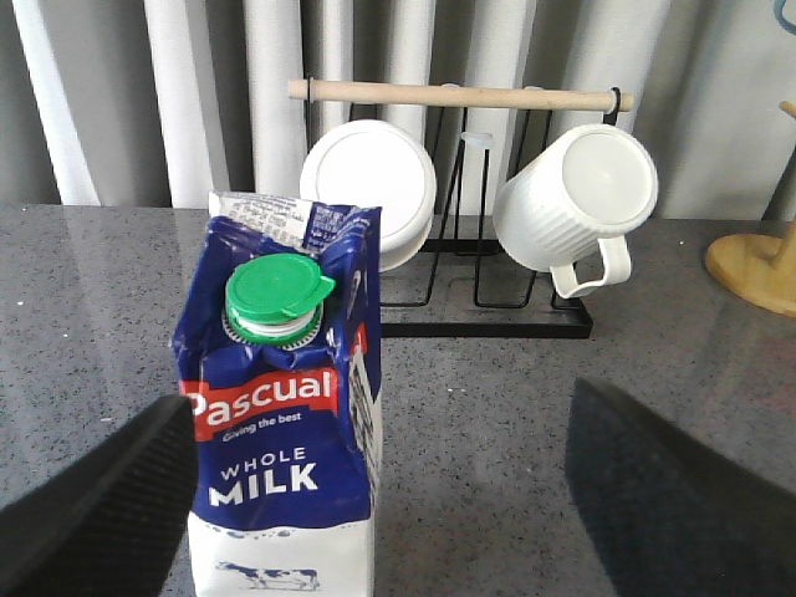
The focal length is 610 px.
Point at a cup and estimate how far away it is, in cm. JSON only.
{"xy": [573, 204], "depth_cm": 37.9}
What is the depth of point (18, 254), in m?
0.530
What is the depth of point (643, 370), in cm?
46.2
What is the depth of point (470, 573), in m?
0.319
